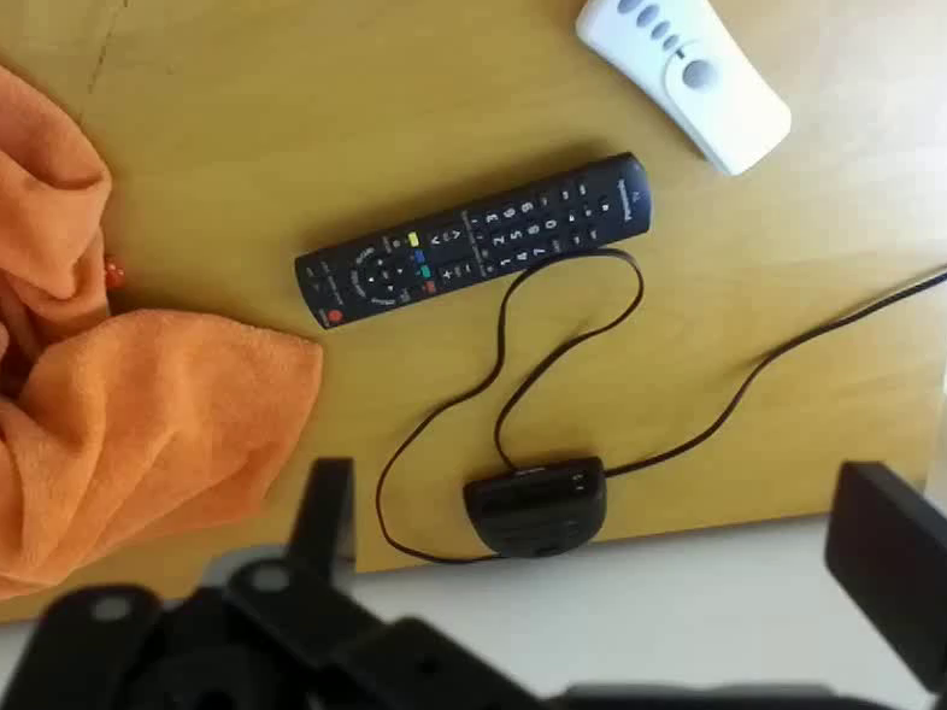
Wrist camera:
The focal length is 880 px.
| longest extent of the black remote control | 21.1cm |
| estimated width of the black remote control | 4.7cm |
| viewer distance to the black remote control | 51.0cm |
